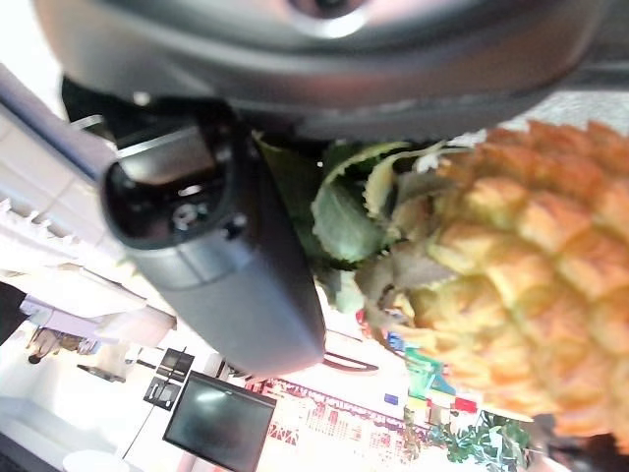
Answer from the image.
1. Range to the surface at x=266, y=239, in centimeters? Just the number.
6.1
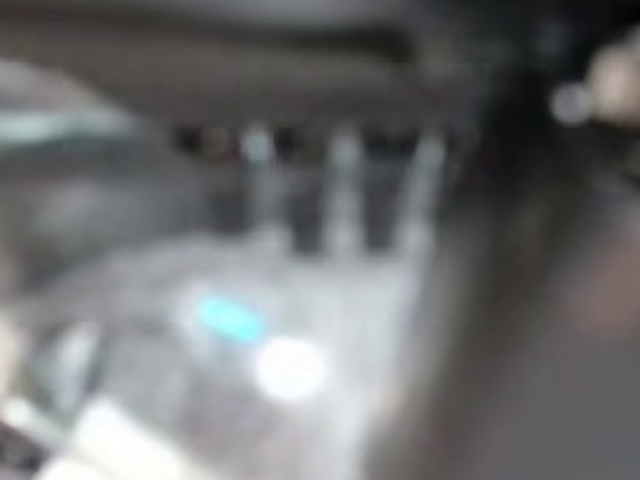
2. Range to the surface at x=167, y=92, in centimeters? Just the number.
7.5
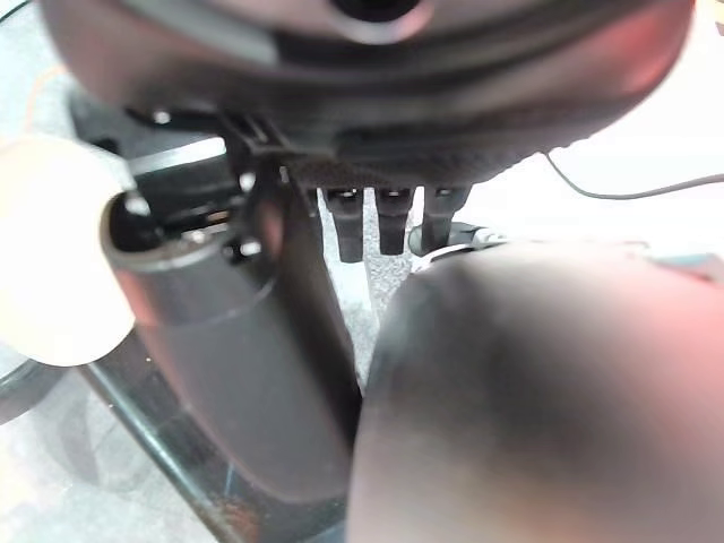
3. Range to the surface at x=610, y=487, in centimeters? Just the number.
4.8
